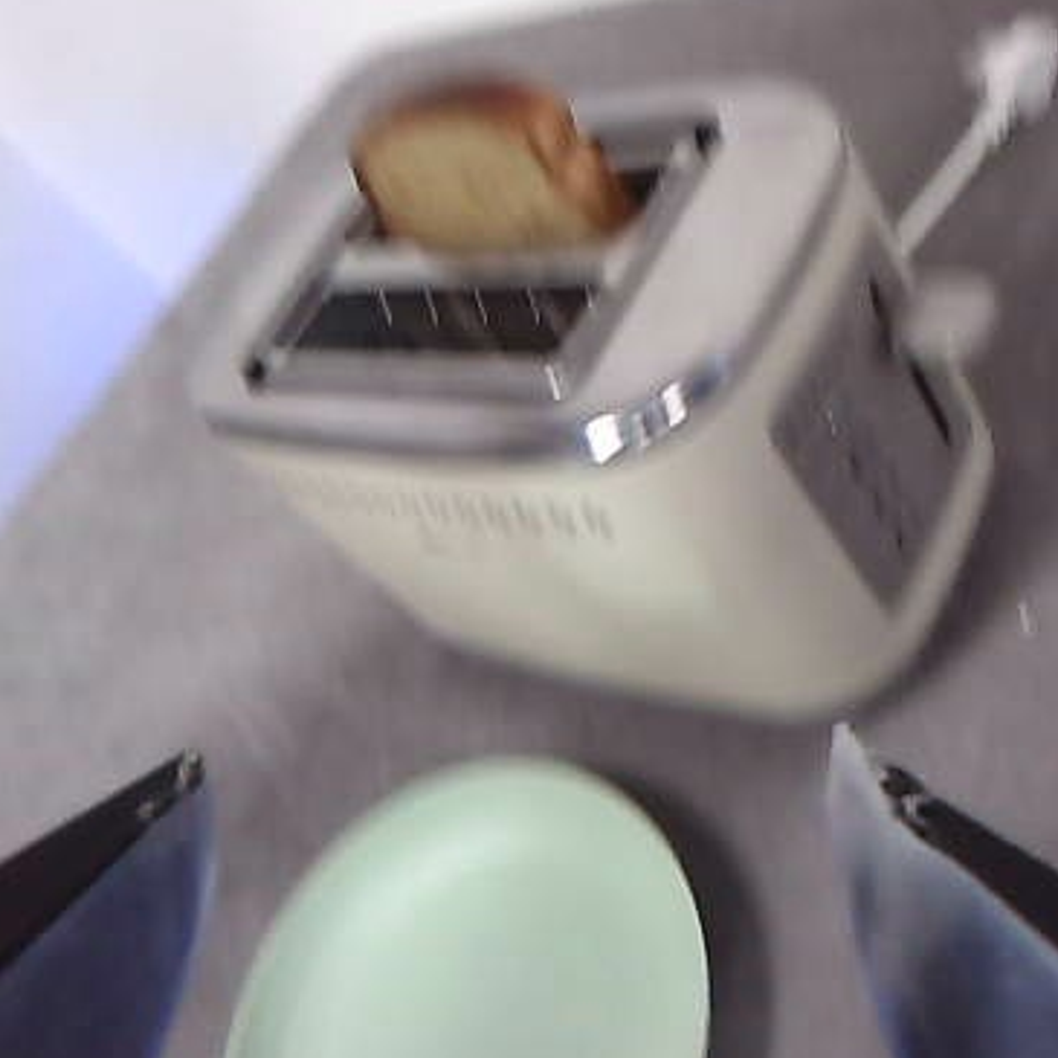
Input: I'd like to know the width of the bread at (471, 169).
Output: I'd estimate 6.0 centimetres.
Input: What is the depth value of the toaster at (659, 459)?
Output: Approximately 36.6 centimetres.
